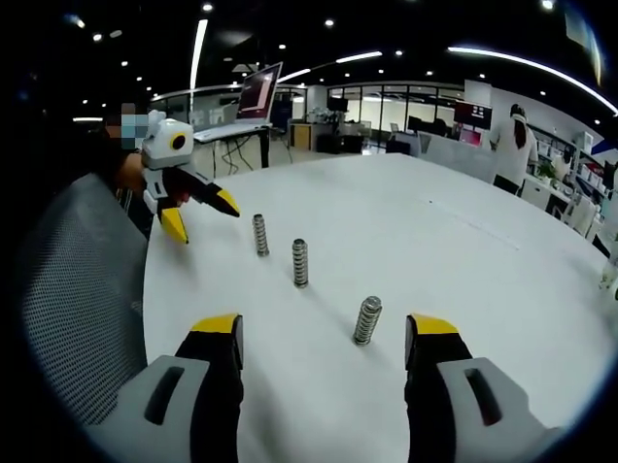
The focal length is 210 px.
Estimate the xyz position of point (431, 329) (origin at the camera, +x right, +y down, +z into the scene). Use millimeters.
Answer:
(59, 48, 79)

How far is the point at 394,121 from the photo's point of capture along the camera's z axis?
15.202 ft

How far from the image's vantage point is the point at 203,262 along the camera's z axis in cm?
26.4

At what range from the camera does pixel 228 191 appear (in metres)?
0.51

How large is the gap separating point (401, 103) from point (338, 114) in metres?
1.83

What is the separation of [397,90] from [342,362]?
20.129 feet

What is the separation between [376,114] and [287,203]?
232.75 inches

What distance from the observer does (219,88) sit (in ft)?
14.19

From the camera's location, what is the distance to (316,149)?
4810 millimetres

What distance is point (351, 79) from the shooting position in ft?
15.97

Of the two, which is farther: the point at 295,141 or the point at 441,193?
the point at 295,141

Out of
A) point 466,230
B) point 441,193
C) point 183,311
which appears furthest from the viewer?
point 441,193

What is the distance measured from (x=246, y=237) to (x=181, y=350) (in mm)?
266

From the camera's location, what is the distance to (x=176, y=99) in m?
4.01

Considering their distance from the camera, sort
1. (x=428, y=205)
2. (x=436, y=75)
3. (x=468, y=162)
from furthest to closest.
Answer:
(x=436, y=75), (x=468, y=162), (x=428, y=205)

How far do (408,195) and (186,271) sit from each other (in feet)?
1.70

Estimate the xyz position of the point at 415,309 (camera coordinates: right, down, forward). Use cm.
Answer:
(11.5, 8.5, 19.1)

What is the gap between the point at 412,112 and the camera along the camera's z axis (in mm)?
4196

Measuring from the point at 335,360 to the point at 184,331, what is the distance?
153mm

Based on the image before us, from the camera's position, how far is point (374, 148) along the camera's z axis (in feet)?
15.61

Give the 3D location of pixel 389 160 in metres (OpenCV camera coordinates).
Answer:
(0.380, -0.339, 0.889)

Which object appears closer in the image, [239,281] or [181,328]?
[181,328]

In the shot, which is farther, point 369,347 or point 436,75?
point 436,75
